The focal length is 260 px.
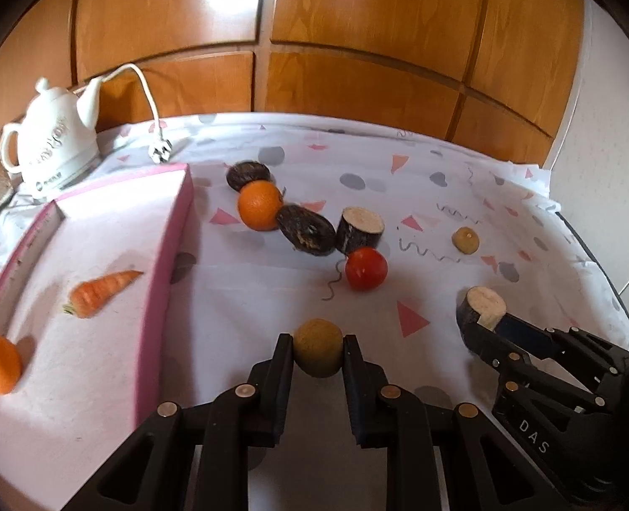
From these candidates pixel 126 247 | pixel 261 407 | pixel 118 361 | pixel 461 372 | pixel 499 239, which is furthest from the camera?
pixel 499 239

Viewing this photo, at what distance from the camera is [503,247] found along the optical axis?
0.822 ft

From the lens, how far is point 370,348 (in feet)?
0.46

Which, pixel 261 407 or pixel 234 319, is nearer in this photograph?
pixel 261 407

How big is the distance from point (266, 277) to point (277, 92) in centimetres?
36.2

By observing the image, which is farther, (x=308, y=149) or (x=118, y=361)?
(x=308, y=149)

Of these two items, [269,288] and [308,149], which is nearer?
[269,288]

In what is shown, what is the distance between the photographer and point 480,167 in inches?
17.31

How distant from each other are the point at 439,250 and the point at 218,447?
233mm

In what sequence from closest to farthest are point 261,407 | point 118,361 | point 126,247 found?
point 261,407
point 118,361
point 126,247

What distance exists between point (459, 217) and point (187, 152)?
369 millimetres

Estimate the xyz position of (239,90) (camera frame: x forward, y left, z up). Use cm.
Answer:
(36.1, 12.6, 28.3)

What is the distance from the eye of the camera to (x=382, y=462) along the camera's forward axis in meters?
0.09

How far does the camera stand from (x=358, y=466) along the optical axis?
0.293ft

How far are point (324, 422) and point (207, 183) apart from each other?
0.785ft

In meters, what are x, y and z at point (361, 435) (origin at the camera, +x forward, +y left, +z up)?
(0.063, -0.014, -0.054)

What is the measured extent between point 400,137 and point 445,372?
0.42 meters

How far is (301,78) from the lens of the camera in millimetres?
362

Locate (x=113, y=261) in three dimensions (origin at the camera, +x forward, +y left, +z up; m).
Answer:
(0.155, 0.155, -0.001)

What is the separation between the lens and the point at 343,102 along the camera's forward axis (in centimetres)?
39.9

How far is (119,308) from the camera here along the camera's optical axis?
0.420 feet

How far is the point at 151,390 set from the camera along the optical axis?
8.7cm

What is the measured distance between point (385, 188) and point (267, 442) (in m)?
0.29
